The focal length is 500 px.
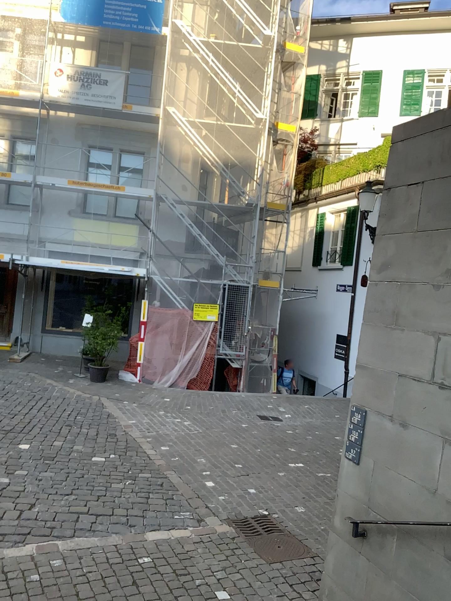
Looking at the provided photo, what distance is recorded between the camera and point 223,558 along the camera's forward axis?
14.1 feet

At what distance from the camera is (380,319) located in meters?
3.21

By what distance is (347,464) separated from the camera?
3.37m

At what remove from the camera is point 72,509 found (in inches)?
193

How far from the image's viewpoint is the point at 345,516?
3.32 meters

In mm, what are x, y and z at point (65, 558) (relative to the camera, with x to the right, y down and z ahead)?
(-1293, 2157, 4090)

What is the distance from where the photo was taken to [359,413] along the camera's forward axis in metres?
3.31

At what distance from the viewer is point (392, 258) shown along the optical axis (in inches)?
125

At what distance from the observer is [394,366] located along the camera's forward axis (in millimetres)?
3045

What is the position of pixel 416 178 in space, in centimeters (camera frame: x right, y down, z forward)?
(117, -70, 306)

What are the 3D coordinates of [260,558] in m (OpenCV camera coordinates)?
(0.31, 2.30, 4.36)

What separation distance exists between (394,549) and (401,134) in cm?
250

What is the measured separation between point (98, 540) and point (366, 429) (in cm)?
268

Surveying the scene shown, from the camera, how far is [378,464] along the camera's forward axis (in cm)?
308
